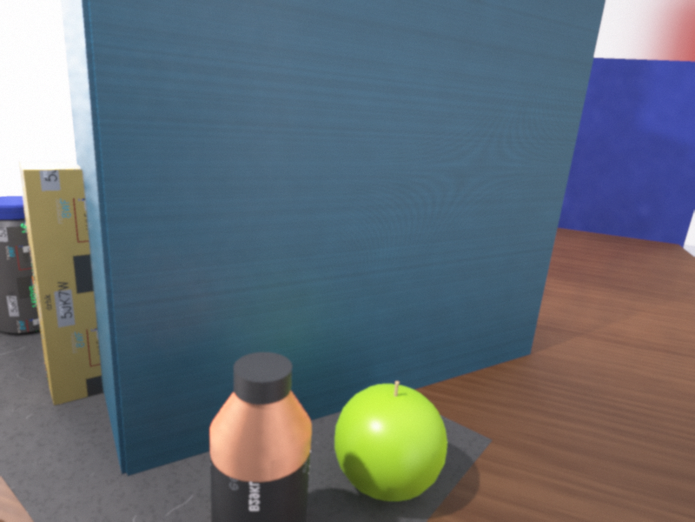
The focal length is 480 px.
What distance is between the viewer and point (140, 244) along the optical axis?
288mm

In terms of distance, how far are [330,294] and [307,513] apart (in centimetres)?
15.2

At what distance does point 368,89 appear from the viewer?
1.107 feet

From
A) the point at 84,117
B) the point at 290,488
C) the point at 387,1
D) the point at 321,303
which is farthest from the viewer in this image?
the point at 321,303

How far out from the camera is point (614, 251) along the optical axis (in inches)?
40.63

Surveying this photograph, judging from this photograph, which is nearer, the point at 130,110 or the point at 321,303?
the point at 130,110

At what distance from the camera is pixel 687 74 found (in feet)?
3.466

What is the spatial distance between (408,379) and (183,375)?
0.212 m

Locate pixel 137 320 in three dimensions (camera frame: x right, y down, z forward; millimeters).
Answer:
(-132, 37, 301)

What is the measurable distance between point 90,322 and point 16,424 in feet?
0.301

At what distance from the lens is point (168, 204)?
290 millimetres

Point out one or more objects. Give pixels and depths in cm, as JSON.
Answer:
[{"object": "bottle", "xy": [261, 446], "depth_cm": 23.6}, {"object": "box", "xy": [62, 277], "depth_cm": 37.2}]

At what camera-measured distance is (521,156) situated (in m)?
0.440

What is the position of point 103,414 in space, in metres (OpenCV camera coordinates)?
(-0.199, 0.125, 0.390)

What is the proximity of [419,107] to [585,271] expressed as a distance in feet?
2.132

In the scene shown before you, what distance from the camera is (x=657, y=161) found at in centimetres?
111.8

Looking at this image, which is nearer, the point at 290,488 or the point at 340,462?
the point at 290,488

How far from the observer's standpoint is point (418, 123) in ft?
1.209
